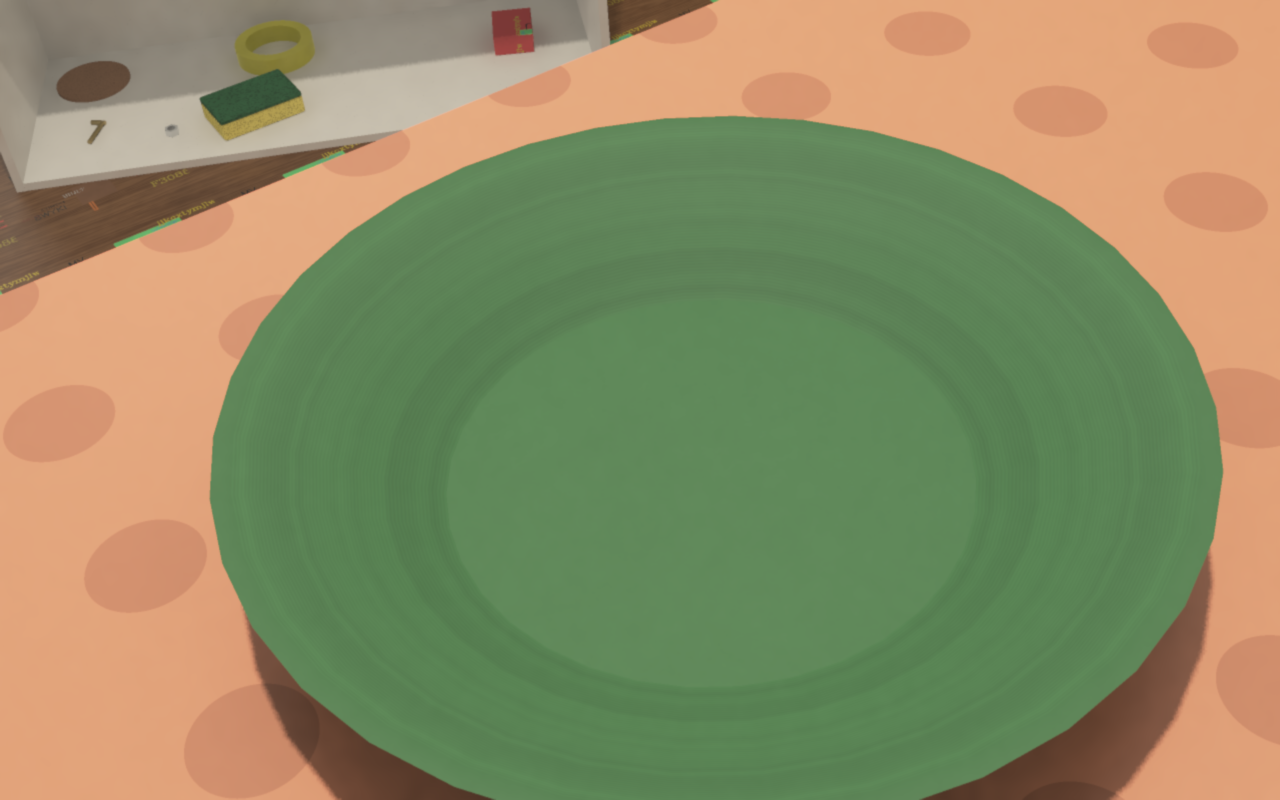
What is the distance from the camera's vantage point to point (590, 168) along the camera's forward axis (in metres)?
0.284

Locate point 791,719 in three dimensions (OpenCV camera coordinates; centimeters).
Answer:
(2.0, 4.3, 20.5)

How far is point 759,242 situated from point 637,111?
0.064 metres

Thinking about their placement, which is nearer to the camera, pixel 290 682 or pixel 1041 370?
pixel 290 682

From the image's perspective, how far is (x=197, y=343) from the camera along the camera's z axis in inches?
11.11

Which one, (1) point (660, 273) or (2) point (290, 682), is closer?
(2) point (290, 682)

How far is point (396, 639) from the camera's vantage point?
0.213 m

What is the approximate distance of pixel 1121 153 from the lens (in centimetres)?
31.0

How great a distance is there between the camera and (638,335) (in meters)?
0.271

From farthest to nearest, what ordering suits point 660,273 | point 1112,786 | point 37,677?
point 660,273 > point 37,677 > point 1112,786

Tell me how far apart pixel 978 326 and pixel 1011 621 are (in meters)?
0.064

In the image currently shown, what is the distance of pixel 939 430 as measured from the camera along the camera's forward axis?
0.821ft

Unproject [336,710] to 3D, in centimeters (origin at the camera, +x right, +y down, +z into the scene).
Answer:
(-3.9, 4.0, 19.6)

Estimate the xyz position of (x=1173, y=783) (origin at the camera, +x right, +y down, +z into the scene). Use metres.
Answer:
(0.072, 0.052, 0.206)

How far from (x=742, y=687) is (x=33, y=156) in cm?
195.2

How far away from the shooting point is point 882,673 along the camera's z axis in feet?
0.696

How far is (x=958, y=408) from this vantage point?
253 millimetres

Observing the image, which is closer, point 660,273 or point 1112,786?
point 1112,786

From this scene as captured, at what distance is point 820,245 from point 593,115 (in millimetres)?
75

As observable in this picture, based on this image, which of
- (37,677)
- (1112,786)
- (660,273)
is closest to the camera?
(1112,786)

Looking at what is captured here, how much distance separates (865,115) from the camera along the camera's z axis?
32.4 cm

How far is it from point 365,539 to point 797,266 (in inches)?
3.74
